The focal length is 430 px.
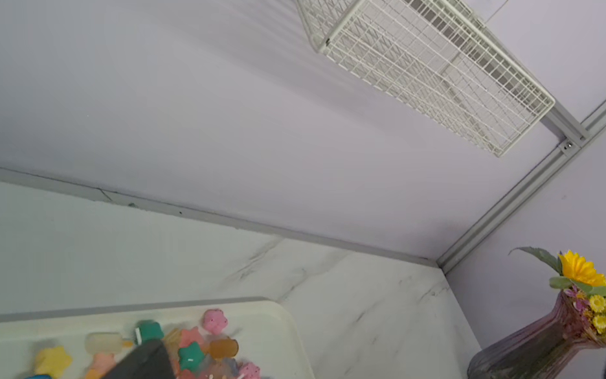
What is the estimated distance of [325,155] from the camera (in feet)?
2.07

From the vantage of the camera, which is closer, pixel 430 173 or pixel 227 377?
pixel 227 377

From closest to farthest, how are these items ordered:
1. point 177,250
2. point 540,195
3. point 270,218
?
point 177,250 < point 270,218 < point 540,195

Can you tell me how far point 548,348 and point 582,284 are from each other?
0.11 metres

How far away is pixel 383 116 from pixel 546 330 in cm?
40.6

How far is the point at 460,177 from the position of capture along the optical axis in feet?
2.56

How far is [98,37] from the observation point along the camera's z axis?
0.43 m

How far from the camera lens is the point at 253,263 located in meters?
0.61

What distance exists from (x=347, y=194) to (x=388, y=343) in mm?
215

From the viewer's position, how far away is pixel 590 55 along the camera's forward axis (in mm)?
618

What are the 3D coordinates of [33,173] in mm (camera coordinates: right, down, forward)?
(-269, -22, 526)

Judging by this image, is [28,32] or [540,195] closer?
[28,32]

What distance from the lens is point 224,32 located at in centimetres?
45.8

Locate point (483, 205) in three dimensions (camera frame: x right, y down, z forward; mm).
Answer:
(385, 32, 883)

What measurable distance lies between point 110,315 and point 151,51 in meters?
0.23

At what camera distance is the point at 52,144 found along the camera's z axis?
0.50 metres

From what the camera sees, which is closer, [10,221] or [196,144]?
[10,221]

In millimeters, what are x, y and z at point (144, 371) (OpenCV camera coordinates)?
(-29, 32, 100)

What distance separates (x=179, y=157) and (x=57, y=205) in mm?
123

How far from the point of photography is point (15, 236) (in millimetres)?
456

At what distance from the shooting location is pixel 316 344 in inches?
23.11

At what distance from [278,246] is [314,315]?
102 millimetres

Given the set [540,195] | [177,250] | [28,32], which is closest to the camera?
[28,32]
